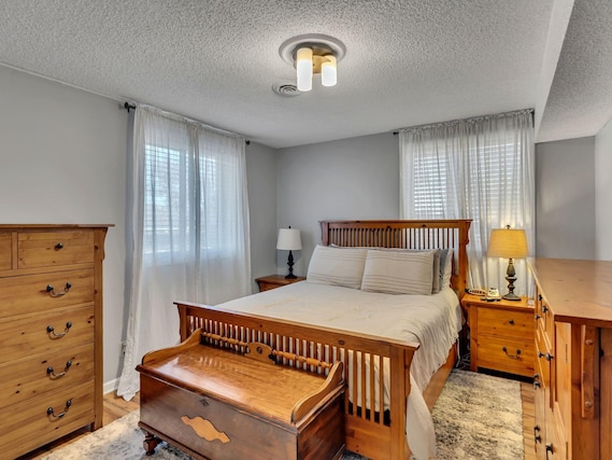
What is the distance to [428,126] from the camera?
346cm

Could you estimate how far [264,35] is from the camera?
1.84 meters

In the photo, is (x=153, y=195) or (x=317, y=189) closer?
(x=153, y=195)

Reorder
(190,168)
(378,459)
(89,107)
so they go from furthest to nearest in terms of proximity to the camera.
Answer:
(190,168)
(89,107)
(378,459)

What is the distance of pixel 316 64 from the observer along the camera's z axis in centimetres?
208

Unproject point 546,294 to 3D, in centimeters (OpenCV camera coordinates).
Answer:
(70, 19, 96)

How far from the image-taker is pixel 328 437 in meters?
1.57

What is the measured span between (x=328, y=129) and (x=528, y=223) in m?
2.16

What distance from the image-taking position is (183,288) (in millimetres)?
3282

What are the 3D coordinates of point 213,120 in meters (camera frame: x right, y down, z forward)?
(-0.91, -1.09, 3.33)

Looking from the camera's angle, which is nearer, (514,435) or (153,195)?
(514,435)

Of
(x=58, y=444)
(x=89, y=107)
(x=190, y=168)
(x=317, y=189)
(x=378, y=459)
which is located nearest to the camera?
(x=378, y=459)

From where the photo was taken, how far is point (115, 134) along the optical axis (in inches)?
111

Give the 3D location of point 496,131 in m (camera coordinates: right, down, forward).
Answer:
(1.81, -0.93, 3.16)

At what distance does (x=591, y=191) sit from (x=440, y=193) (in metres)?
1.20

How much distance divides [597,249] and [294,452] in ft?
9.54

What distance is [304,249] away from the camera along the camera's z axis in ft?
14.4

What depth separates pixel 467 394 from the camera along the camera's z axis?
8.31ft

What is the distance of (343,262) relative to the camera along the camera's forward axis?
3.30 m

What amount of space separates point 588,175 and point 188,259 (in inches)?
145

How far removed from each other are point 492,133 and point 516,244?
43.7 inches

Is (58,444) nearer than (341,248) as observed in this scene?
Yes

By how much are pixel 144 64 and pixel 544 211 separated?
11.3 ft
